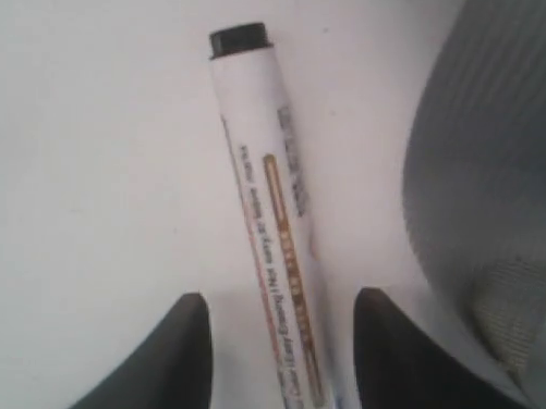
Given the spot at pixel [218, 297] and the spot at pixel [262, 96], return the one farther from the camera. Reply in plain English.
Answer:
It's the spot at pixel [218, 297].
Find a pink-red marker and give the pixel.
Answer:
I don't see a pink-red marker.
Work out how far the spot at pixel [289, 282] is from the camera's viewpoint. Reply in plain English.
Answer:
About 123 mm from the camera.
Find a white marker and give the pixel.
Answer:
[279, 260]
